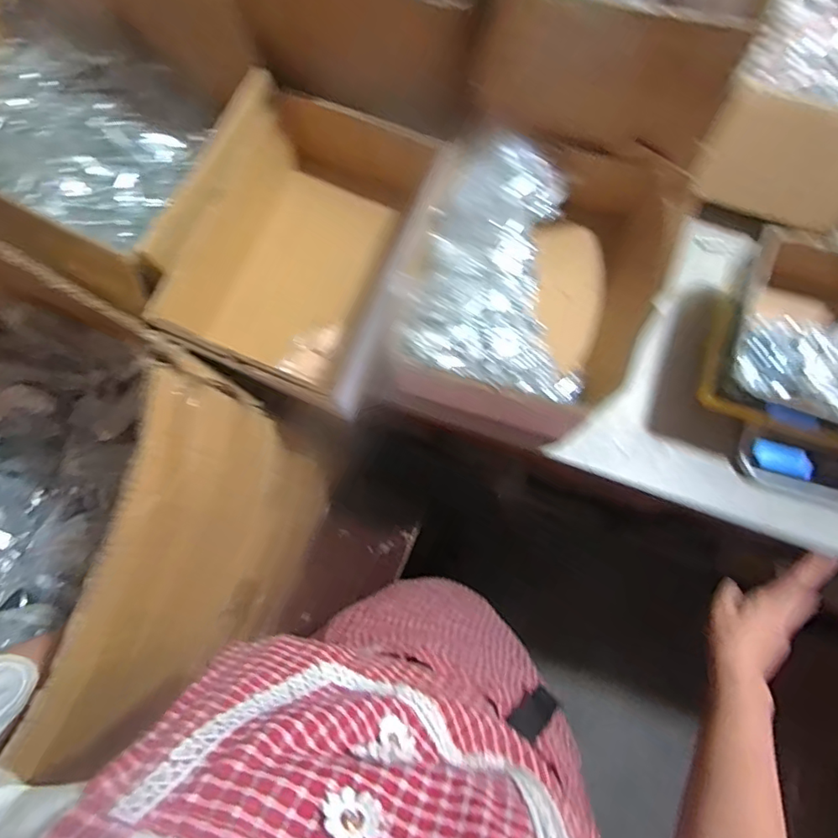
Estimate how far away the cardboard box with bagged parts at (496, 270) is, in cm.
60.5
